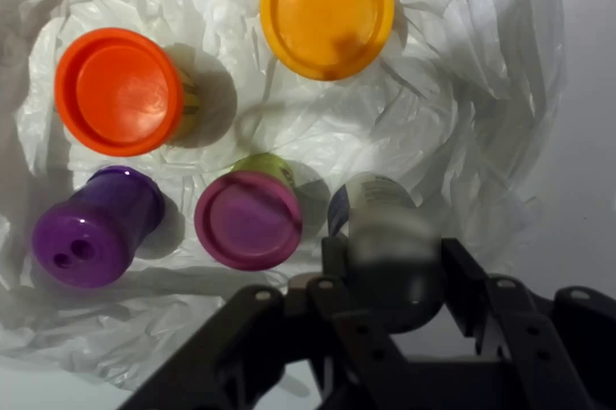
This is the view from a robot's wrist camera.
To centre the tilted purple container near (x=100, y=228) in the photo, should the tilted purple container near (x=100, y=228) be slid right or left, as seen from the camera?
A) left
B) right
=> B
Pushed sideways the long way to the frame's border, which border does the tilted purple container near (x=100, y=228) hit, left or right?
A) left
B) right
=> B
